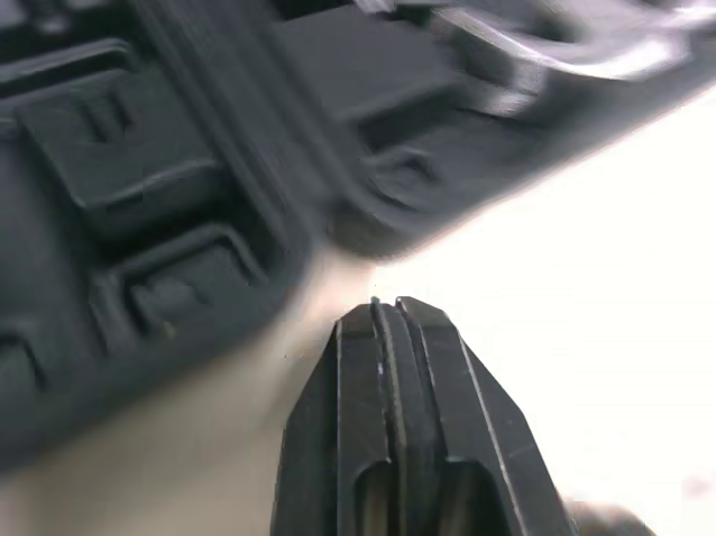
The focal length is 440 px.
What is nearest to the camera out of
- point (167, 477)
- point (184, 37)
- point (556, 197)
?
point (167, 477)

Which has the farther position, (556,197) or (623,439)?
(556,197)

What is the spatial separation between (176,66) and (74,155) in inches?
1.22

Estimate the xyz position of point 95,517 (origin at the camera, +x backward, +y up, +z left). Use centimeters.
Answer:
(-7.8, -4.5, 4.7)

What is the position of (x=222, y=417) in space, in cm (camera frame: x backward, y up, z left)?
(-9.0, -3.1, 2.8)

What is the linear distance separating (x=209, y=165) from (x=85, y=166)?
0.03 m

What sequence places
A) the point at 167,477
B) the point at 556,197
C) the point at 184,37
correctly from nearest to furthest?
the point at 167,477, the point at 184,37, the point at 556,197

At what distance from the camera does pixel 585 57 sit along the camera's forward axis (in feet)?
0.40

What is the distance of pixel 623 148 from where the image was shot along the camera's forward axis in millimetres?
138

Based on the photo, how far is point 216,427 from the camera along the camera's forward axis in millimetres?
89

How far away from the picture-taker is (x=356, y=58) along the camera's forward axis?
4.54 inches

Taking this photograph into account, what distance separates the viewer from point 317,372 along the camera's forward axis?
0.234 ft

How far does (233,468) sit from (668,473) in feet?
0.32

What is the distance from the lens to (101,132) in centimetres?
9.8

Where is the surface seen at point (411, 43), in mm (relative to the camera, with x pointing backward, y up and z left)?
(-120, 61, -14)

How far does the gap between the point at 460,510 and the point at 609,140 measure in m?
0.11

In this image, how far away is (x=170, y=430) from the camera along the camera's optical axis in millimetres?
86

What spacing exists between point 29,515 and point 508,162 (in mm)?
126

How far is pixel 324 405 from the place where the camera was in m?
0.06

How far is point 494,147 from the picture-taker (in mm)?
119

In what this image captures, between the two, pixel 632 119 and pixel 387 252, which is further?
pixel 632 119

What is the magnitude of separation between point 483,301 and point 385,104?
2.20 inches

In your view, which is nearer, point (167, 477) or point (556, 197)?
point (167, 477)
